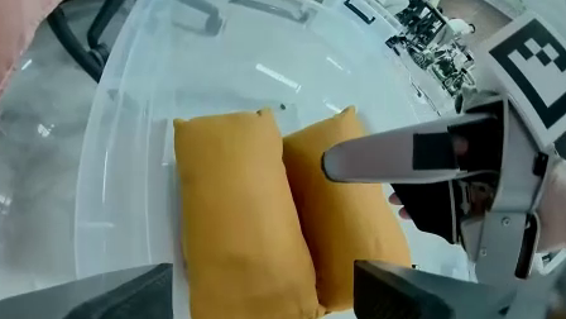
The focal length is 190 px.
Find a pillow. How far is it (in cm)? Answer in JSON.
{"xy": [252, 274], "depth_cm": 22.0}
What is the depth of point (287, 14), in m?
0.338
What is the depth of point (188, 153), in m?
0.265
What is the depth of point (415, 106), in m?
1.151
